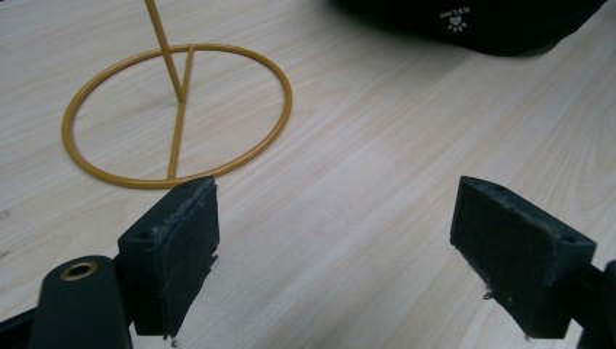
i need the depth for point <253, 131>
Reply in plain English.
Roughly 21.4 cm from the viewpoint.
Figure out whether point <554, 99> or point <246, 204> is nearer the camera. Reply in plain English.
Point <246, 204>, it seems.
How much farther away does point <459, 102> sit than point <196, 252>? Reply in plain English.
My estimate is 15.7 cm.
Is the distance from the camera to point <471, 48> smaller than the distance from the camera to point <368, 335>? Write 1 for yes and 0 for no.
0
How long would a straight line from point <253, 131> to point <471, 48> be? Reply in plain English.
They're about 21.6 cm apart.
